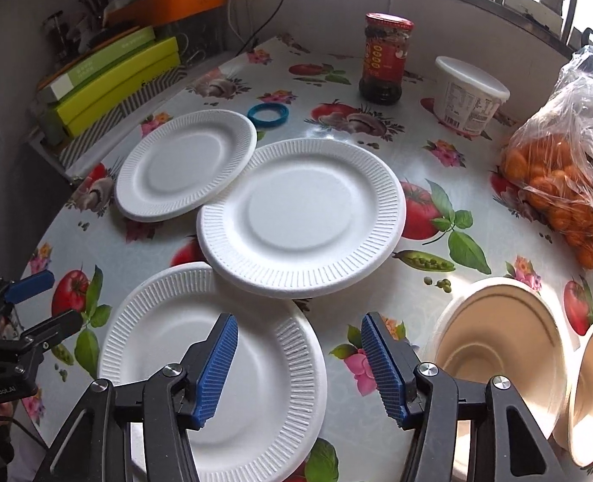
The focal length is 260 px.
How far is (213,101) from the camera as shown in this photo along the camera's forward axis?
358mm

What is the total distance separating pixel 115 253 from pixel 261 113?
0.250 meters

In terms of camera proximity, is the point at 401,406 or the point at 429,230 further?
the point at 429,230

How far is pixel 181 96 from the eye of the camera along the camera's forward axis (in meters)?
0.344

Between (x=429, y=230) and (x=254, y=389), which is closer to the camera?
(x=254, y=389)

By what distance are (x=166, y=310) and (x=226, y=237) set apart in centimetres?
7.6

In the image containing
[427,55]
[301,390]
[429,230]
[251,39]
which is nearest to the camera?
[301,390]

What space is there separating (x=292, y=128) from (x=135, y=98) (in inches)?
13.46

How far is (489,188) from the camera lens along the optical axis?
0.802ft

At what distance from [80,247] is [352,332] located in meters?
0.296

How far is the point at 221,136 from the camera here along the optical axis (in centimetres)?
28.3

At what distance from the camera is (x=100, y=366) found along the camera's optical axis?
14.7 cm

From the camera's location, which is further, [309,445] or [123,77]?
[123,77]

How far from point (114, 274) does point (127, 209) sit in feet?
0.226

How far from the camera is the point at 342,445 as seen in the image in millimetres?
131

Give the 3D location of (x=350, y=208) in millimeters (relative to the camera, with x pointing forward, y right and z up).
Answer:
(217, 46, 27)

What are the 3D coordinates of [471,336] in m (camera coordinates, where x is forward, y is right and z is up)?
(0.148, 0.125, -0.067)

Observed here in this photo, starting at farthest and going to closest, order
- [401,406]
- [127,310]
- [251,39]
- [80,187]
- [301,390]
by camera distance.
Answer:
[251,39] > [80,187] > [127,310] > [301,390] > [401,406]

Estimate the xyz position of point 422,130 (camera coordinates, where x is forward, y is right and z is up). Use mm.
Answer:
(300, 167, 149)

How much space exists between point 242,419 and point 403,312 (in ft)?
0.452

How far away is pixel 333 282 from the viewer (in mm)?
170

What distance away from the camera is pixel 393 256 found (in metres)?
0.203

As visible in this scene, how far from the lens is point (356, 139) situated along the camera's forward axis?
0.931 ft
